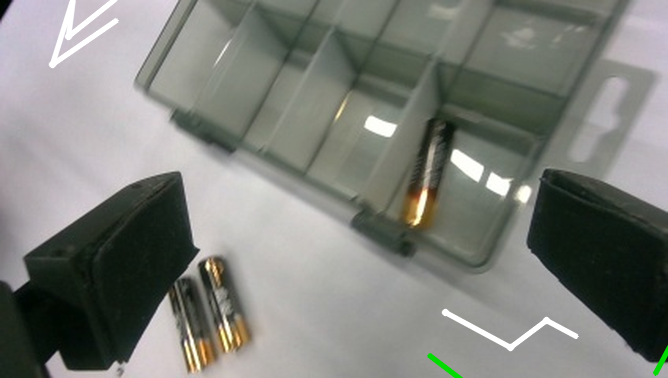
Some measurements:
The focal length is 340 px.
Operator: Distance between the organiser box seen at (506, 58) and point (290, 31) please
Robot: approx. 4.2 inches
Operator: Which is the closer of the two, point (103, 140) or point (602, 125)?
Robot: point (602, 125)
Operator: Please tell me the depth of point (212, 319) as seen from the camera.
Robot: approx. 7.4 inches
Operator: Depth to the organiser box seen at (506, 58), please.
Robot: approx. 6.3 inches
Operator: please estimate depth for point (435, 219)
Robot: approx. 6.2 inches
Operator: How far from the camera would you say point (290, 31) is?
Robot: approx. 7.0 inches
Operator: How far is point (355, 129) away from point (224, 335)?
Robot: approx. 4.9 inches
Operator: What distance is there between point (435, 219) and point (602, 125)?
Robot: approx. 3.1 inches
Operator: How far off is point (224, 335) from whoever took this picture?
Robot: approx. 6.8 inches
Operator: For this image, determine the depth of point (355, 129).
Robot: approx. 7.1 inches
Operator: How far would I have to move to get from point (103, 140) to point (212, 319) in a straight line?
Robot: approx. 6.3 inches
